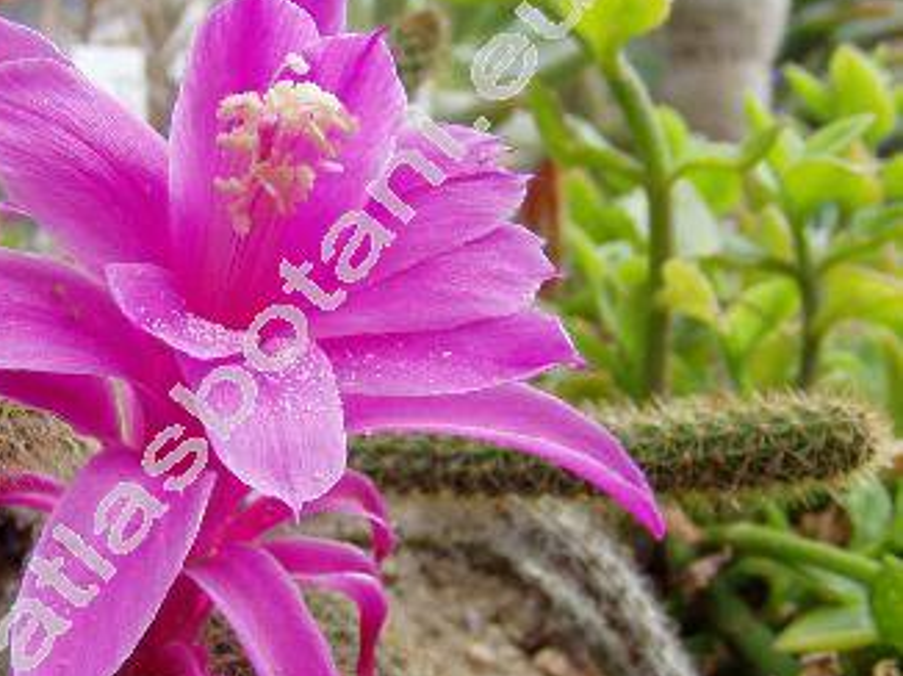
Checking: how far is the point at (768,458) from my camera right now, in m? 0.305
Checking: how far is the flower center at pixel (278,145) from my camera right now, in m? 0.223
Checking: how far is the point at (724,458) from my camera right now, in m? 0.305
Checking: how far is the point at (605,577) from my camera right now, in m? 0.346
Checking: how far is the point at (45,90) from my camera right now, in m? 0.223
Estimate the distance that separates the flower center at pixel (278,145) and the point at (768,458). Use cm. 11.5
